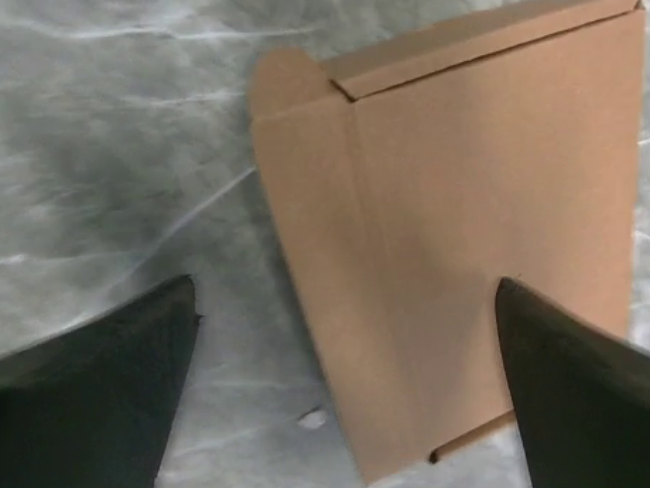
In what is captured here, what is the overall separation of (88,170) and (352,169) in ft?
0.21

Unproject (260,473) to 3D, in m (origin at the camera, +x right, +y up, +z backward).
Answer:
(-0.022, -0.081, -0.202)

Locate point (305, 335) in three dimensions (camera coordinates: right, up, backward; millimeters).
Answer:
(-6, -29, -181)

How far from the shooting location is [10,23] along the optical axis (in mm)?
120

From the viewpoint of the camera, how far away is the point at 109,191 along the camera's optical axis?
0.467ft

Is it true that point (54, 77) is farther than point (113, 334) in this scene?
Yes

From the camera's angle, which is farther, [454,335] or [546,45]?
[454,335]

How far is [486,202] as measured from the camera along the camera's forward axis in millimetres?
143

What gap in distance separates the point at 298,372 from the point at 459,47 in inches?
4.52

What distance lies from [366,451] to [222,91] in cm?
11.3

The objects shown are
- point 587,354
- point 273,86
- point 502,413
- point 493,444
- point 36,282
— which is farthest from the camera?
point 493,444

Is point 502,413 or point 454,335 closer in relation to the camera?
point 454,335

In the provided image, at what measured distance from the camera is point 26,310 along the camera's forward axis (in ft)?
0.49

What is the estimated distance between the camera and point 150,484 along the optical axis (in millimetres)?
124

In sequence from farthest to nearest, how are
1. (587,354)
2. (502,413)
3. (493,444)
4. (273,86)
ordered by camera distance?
1. (493,444)
2. (502,413)
3. (273,86)
4. (587,354)

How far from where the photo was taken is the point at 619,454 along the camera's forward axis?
0.07 m

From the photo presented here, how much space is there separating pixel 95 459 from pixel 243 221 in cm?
7.4

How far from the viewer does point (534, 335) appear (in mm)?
113

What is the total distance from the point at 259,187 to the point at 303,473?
0.375 feet

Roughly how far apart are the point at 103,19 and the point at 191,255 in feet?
0.21

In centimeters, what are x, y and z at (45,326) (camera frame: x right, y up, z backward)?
(-7.4, -2.2, -15.3)

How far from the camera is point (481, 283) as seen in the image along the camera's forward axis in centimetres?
15.4

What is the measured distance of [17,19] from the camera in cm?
12.0
